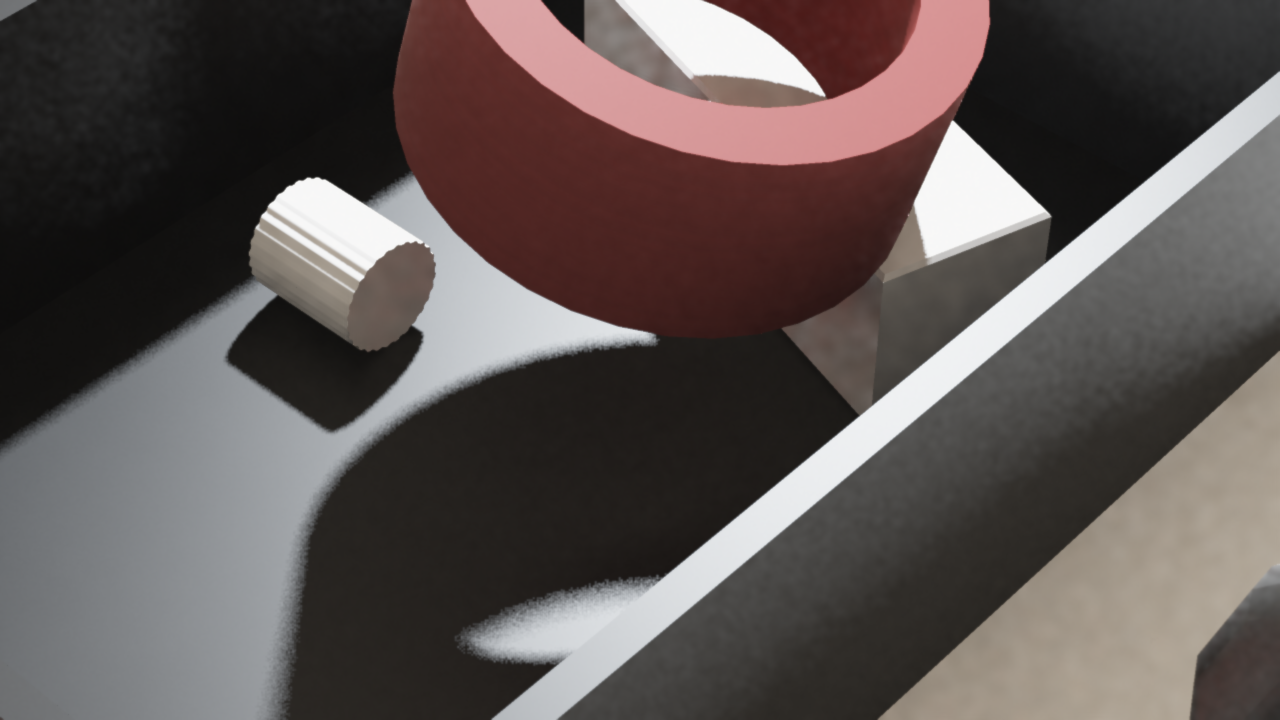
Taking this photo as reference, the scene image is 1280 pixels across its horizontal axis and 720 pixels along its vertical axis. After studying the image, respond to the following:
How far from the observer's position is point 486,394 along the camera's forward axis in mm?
582

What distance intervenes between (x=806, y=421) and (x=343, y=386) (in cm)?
9.3

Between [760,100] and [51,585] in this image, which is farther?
[760,100]

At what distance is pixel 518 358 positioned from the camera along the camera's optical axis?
58.9 cm

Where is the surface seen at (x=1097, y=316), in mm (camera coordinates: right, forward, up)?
(81, 514, 8)

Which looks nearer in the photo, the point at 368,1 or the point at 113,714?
the point at 113,714

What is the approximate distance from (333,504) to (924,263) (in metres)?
0.122

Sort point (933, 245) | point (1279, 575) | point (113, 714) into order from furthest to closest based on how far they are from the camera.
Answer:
point (933, 245), point (113, 714), point (1279, 575)

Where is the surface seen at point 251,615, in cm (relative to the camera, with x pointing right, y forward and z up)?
(-7.2, 53.8, -4.7)

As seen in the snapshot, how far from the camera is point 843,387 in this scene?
57.9 cm

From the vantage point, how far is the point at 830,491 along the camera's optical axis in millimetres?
464

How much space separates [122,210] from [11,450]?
0.062 m

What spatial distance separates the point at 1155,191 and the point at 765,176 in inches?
2.91

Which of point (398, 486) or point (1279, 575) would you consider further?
point (398, 486)

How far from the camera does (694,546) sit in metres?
0.552

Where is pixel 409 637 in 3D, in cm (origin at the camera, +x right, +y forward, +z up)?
(-4.2, 53.5, -5.1)

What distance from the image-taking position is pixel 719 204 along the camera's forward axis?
0.500m

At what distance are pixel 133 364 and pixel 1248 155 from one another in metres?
0.223

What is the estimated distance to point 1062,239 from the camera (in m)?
0.618

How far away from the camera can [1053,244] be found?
24.27 inches

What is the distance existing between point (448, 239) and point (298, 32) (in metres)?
0.055

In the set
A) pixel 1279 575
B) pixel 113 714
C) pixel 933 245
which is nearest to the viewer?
pixel 1279 575

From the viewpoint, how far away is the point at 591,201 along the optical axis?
19.86 inches
